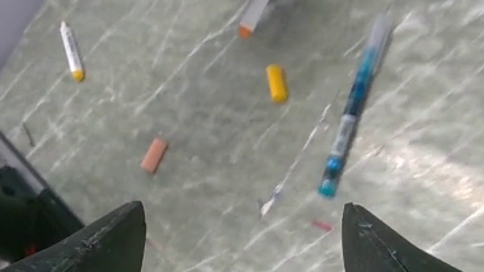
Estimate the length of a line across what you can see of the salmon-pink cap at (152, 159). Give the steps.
True size ≈ 3.4 cm
Opposite edges: (146, 172), (162, 139)
Size in the image = √((162 - 146)² + (172 - 139)²) = 37 px
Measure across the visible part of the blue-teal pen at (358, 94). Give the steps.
True size ≈ 14.6 cm
Opposite edges: (323, 196), (387, 14)
Size in the image = √((387 - 323)² + (196 - 14)²) = 193 px
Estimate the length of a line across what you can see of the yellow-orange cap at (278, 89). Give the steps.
True size ≈ 3.2 cm
Opposite edges: (273, 66), (281, 103)
Size in the image = √((281 - 273)² + (103 - 66)²) = 38 px
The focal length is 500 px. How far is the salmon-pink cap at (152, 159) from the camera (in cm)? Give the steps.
Depth = focal length × true size / size in the image = 500 × 3.4 / 37 = 45.9 cm
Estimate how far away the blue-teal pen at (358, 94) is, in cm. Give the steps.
Depth = focal length × true size / size in the image = 500 × 14.6 / 193 = 37.8 cm
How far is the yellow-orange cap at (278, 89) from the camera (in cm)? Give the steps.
Depth = focal length × true size / size in the image = 500 × 3.2 / 38 = 42.1 cm
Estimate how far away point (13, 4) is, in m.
0.698
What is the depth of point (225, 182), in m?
0.412
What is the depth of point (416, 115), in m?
0.341
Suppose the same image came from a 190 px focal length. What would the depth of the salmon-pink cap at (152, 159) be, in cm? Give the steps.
Depth = focal length × true size / size in the image = 190 × 3.4 / 37 = 17.5 cm
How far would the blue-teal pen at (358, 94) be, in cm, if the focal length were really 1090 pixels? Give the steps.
Depth = focal length × true size / size in the image = 1090 × 14.6 / 193 = 82.5 cm
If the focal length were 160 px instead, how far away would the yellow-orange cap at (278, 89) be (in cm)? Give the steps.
Depth = focal length × true size / size in the image = 160 × 3.2 / 38 = 13.5 cm
